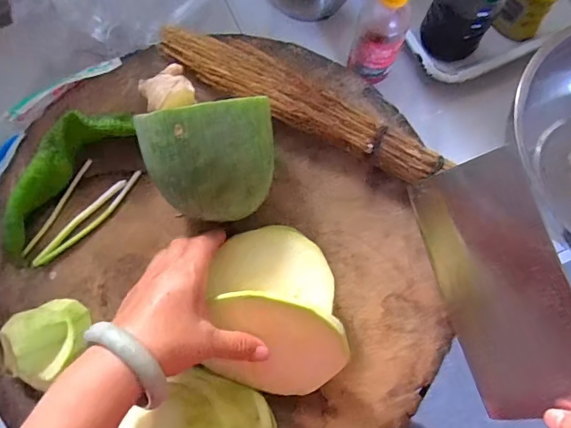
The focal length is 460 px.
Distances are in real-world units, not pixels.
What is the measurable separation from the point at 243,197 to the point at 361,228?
0.14 meters

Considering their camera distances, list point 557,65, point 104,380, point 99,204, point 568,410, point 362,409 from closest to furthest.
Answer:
point 104,380, point 568,410, point 362,409, point 99,204, point 557,65

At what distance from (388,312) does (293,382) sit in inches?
4.46

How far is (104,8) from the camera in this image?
485 mm

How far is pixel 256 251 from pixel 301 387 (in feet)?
0.41

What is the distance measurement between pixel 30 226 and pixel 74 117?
0.373 ft

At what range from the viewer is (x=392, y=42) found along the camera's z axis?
524mm

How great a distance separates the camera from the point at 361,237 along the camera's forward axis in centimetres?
46.5

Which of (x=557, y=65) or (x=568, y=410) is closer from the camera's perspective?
(x=568, y=410)

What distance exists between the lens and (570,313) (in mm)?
328

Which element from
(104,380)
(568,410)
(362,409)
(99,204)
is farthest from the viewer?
(99,204)

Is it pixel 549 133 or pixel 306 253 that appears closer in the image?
pixel 306 253

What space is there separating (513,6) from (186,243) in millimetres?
484

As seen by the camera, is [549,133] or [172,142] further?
[549,133]

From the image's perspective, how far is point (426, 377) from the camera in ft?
1.43

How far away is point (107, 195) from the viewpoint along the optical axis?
1.541ft

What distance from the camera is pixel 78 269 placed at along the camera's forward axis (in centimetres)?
45.3

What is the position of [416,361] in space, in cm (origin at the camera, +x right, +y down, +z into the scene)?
(12.3, 13.8, 43.4)

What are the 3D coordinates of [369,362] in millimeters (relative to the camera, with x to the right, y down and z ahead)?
(79, 139, 434)

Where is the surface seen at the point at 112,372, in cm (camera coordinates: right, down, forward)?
(-10.8, 9.9, 29.2)

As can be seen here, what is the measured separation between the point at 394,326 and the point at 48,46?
20.14 inches

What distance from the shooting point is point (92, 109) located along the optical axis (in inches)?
19.15

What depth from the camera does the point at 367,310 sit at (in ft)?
1.46
